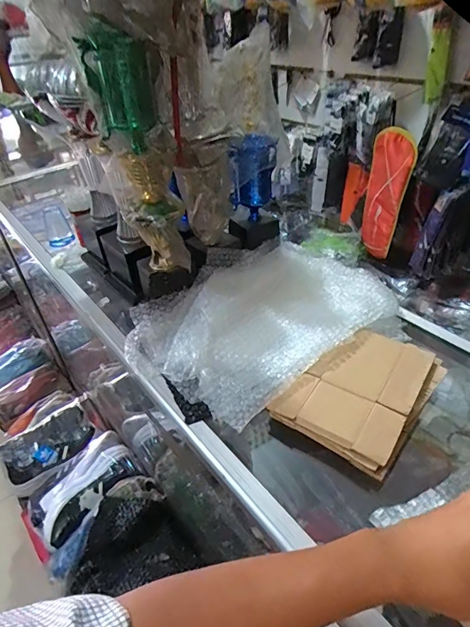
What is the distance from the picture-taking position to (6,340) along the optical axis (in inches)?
91.03

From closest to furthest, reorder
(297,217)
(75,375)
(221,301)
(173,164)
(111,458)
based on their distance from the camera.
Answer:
1. (173,164)
2. (221,301)
3. (111,458)
4. (75,375)
5. (297,217)

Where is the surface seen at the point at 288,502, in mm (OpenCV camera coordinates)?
(83, 294, 638)

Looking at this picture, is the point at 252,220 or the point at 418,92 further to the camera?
the point at 418,92

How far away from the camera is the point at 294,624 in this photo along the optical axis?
1.024 ft

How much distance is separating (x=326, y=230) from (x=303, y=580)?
7.993 ft

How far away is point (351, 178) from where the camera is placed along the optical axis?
227.6 cm

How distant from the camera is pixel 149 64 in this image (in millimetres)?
558

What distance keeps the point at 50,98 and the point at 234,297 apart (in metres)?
0.432

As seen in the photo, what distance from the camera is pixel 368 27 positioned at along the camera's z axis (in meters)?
1.912

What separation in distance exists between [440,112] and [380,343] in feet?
4.974

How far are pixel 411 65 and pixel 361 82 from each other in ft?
0.847

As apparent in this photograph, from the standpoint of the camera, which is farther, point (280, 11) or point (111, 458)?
point (280, 11)

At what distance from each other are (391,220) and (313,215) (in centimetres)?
64.9

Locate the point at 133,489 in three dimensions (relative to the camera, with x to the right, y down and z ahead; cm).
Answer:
(-25.6, 44.5, 103.9)

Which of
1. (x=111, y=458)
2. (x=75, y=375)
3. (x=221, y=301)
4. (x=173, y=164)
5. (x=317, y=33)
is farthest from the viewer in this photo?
(x=317, y=33)

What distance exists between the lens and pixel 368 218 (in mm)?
2154

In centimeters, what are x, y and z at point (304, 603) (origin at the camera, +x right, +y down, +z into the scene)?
(5.3, 22.2, 31.5)

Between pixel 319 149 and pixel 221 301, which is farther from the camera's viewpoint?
pixel 319 149

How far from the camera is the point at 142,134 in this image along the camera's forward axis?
0.597 meters

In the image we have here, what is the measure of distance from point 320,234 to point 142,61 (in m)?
2.186

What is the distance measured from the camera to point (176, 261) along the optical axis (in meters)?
0.699

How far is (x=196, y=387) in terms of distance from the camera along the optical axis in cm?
60.8
